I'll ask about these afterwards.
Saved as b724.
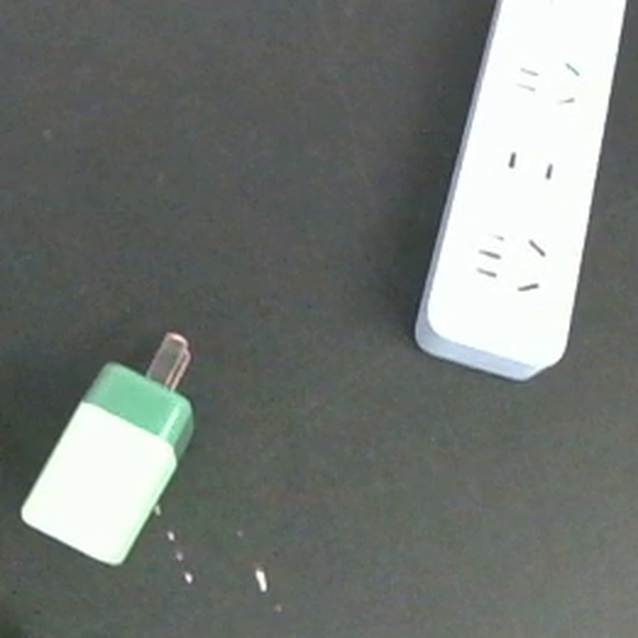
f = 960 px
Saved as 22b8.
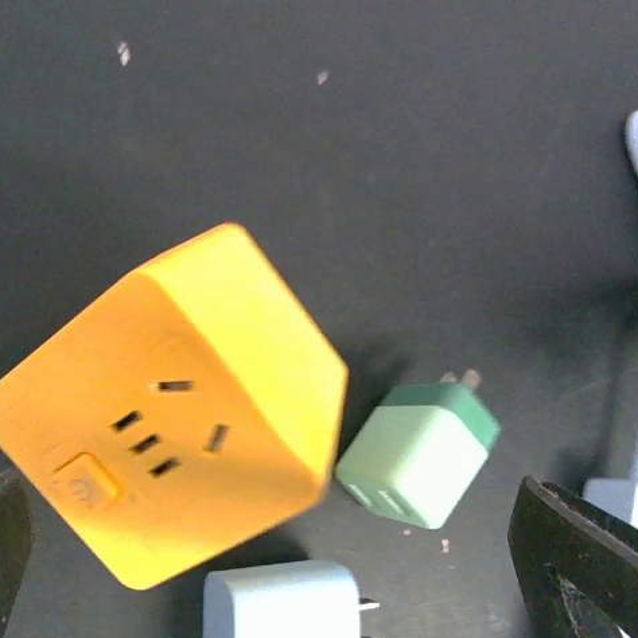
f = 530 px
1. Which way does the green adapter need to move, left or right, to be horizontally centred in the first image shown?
right
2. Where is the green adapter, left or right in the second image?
right
